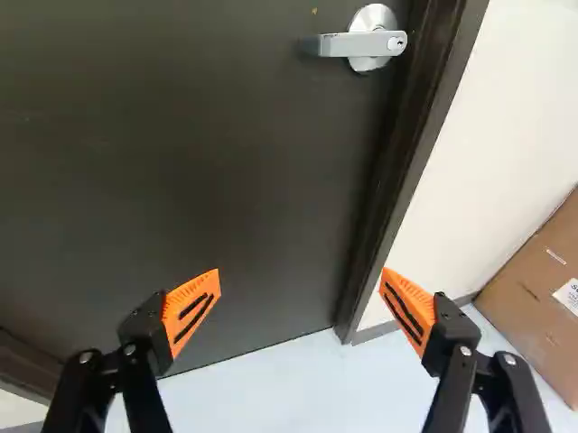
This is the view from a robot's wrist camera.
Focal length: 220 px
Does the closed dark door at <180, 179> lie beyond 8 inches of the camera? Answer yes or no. Yes
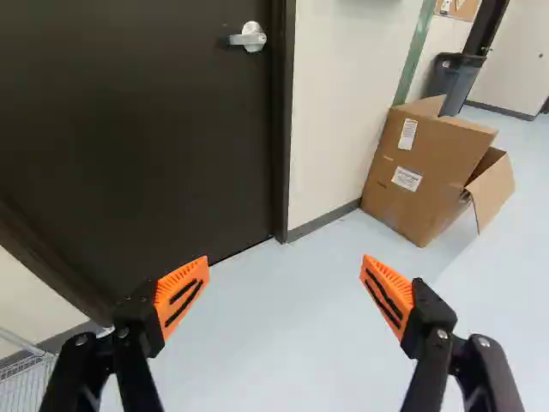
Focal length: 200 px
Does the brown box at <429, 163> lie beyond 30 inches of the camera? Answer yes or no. Yes
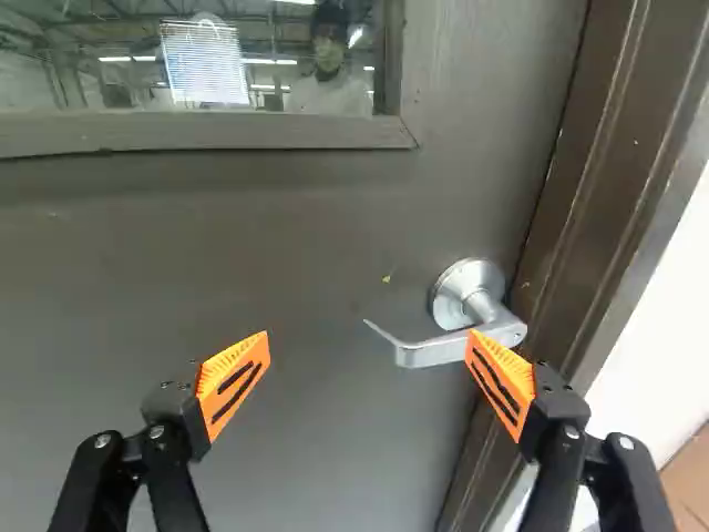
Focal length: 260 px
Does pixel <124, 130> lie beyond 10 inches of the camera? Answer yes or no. No
